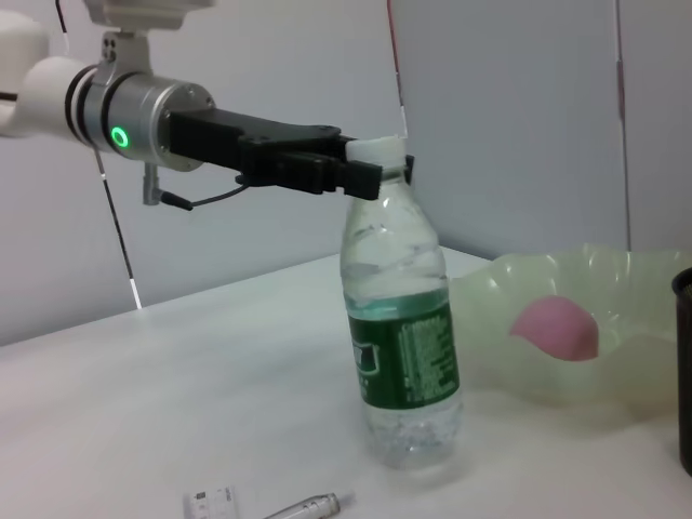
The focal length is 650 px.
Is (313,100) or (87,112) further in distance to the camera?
(313,100)

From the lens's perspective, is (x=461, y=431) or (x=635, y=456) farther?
(x=461, y=431)

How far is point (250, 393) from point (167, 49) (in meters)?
0.455

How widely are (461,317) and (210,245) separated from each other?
1.455 feet

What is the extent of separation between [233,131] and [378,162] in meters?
0.084

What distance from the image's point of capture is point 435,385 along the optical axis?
1.236 feet

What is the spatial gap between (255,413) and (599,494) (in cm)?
25.2

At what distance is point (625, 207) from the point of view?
22.86 inches

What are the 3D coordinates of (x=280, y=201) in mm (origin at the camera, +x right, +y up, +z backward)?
(-98, 80, -877)

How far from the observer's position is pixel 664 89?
0.514 metres

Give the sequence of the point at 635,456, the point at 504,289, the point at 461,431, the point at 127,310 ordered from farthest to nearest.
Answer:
the point at 127,310 → the point at 504,289 → the point at 461,431 → the point at 635,456

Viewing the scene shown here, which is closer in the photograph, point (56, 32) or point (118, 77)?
point (118, 77)

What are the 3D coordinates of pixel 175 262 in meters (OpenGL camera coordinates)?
(-0.228, -0.001, -0.842)

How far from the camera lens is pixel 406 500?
37.3 centimetres

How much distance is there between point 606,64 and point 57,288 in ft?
2.125

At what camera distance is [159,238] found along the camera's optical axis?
82.9 centimetres

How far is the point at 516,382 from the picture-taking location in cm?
45.8

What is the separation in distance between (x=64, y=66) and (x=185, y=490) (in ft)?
0.918

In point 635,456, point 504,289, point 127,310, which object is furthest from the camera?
point 127,310

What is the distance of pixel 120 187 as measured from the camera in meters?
0.798

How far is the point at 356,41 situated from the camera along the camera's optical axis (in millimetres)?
868

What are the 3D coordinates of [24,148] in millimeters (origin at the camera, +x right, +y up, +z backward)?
(-373, 127, -749)

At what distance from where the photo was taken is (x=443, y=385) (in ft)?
1.246
